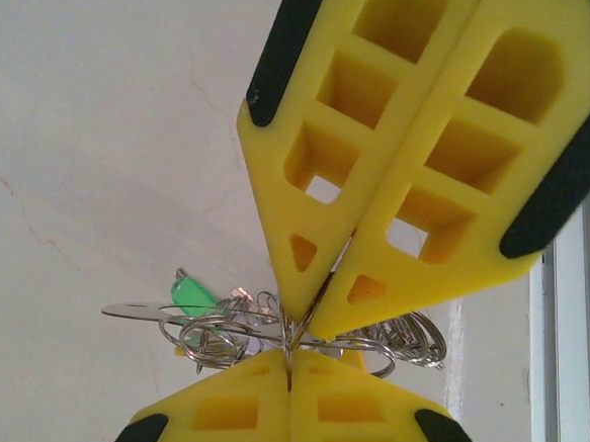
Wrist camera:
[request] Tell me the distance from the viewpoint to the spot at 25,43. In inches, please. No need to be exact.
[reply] Roughly 13 in from the viewpoint.
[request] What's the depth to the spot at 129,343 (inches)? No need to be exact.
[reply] About 11 in from the camera.
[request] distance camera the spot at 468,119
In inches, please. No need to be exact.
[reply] Estimated at 2 in.
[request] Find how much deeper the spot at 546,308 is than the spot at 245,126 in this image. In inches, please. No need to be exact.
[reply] The gap is 8 in.
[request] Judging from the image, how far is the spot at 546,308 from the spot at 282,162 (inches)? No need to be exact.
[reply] ~11 in
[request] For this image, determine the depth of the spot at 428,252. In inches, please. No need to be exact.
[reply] Approximately 3 in.
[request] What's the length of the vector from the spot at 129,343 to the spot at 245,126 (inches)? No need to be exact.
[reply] About 10 in.
